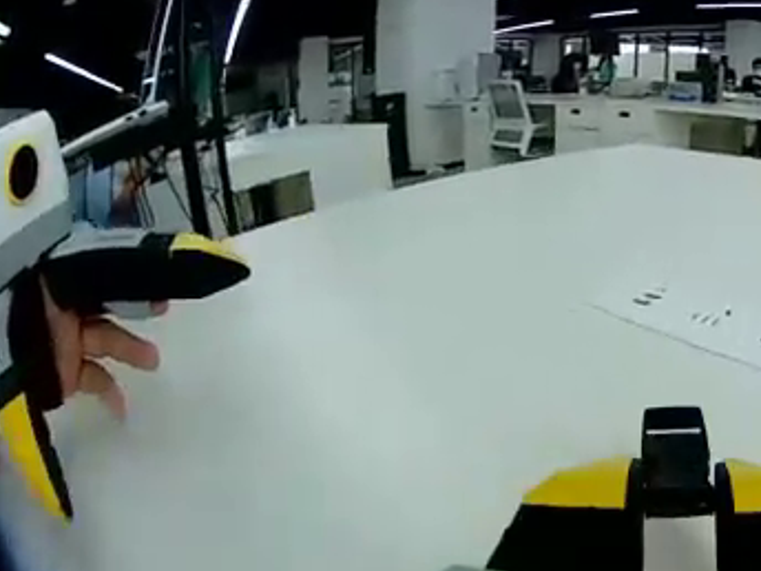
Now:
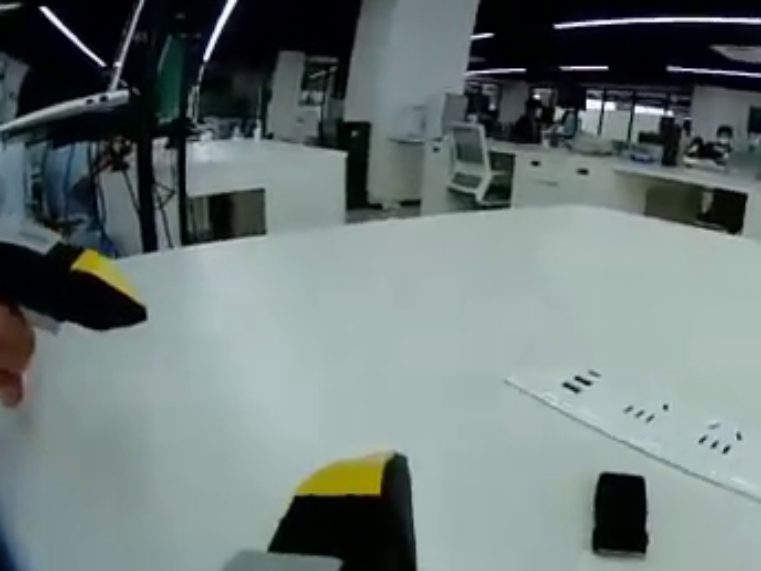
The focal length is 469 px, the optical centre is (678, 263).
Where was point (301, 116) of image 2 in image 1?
[333, 97]
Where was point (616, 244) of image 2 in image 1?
[667, 178]
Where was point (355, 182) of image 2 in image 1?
[397, 152]
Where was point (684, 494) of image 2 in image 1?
[752, 385]
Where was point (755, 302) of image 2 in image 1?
out of view
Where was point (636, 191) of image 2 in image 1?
[679, 128]
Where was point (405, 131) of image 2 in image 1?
[441, 96]
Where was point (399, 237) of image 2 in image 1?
[459, 192]
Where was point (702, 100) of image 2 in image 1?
[736, 35]
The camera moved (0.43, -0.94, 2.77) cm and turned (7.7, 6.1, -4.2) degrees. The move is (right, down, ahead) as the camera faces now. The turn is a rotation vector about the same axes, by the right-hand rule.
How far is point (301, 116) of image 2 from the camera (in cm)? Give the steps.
Same point in image 1: (333, 97)
Lens distortion: too large to triangulate
Estimated depth ≈ 387.2 cm
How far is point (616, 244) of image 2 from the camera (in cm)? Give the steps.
Same point in image 1: (667, 178)
Lens distortion: small
Without the rotation = (667, 178) rotated by (-7.7, -6.1, 4.2) degrees = (621, 239)
Parallax in x = 621 − 616 = 5 px, too small to triangulate
Estimated depth ≈ 61.9 cm
